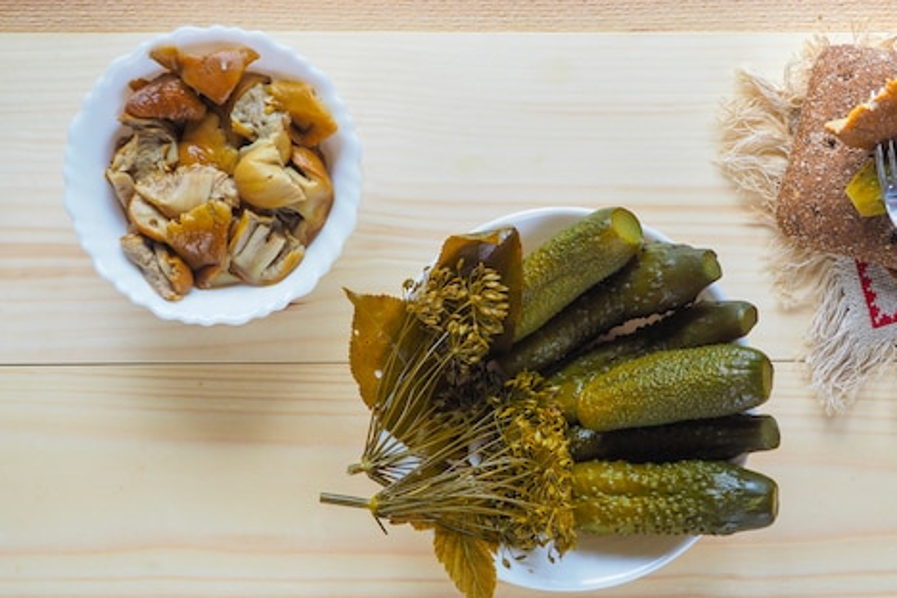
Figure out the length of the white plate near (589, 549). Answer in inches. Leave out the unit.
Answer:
6.4
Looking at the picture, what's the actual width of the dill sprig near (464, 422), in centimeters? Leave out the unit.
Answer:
11.3
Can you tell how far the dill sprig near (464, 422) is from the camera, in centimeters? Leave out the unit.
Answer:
69.0
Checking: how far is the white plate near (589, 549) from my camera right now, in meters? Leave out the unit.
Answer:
0.721
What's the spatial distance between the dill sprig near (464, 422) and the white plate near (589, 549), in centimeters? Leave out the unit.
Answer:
8.2
